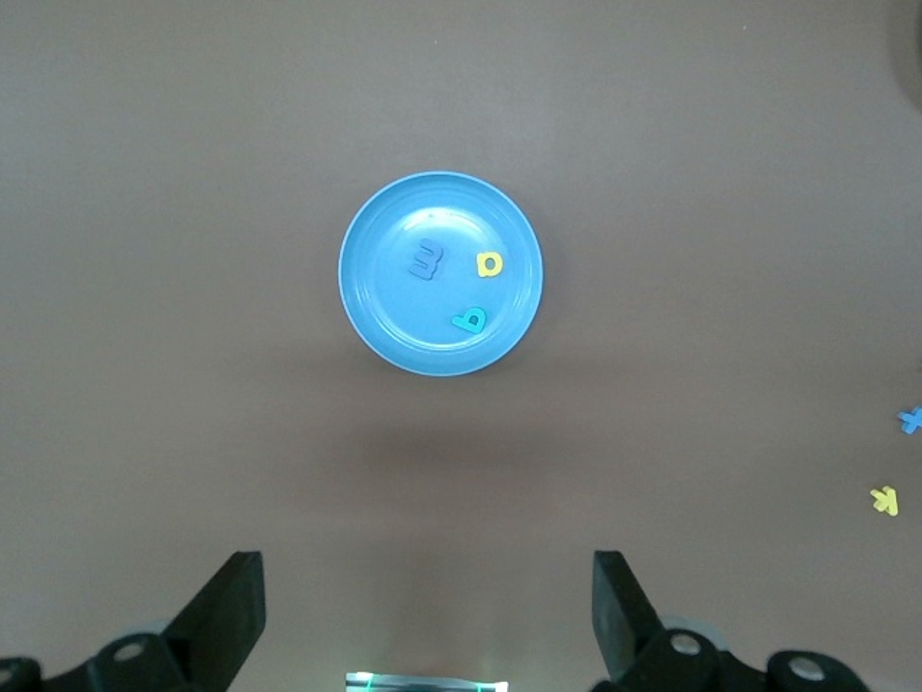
### is the blue plate over 3 in wide
Yes.

